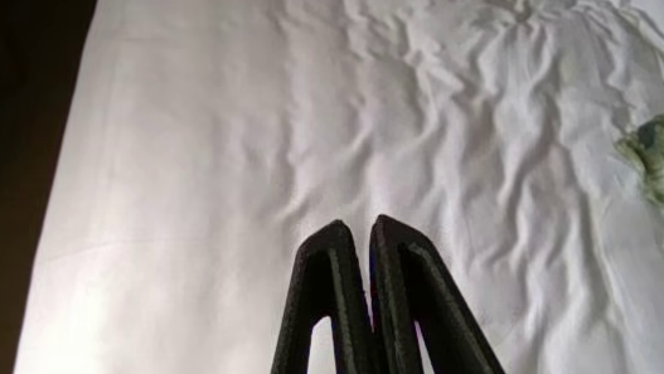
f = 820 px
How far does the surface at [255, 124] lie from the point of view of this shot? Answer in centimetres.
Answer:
79.7 cm
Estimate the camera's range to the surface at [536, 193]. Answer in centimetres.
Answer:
72.4 cm
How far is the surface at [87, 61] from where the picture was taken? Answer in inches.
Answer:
34.4 in
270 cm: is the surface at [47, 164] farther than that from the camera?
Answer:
Nope
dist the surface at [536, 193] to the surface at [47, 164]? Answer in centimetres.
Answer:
104.3 cm
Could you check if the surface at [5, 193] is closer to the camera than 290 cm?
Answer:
Yep
